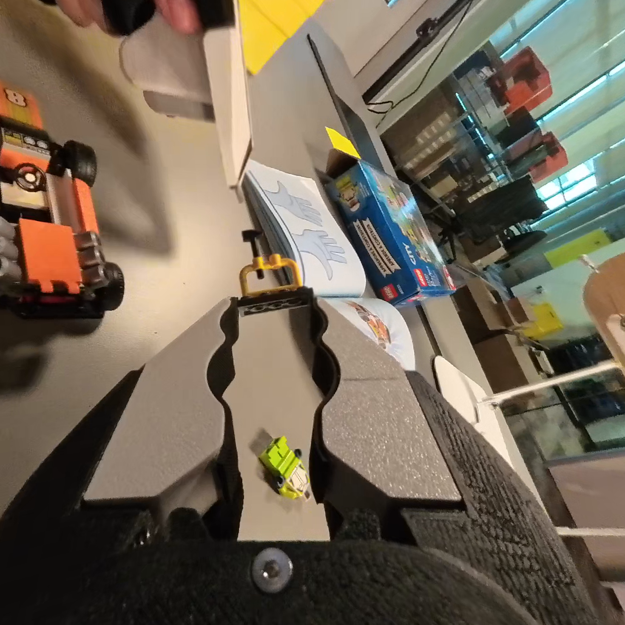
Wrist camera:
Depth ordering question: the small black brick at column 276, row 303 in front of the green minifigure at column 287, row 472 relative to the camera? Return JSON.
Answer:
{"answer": true}
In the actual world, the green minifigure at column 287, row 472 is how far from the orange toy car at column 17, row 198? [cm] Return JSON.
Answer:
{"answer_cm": 17.5}
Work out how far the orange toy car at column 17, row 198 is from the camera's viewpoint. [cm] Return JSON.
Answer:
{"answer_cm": 13.2}
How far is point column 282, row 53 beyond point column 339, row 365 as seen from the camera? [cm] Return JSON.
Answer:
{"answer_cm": 40.4}
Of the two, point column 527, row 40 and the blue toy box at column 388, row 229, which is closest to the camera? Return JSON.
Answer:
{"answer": "blue toy box at column 388, row 229"}
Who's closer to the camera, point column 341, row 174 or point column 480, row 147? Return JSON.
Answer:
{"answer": "point column 341, row 174"}
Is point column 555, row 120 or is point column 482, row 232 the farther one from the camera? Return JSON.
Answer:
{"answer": "point column 555, row 120"}
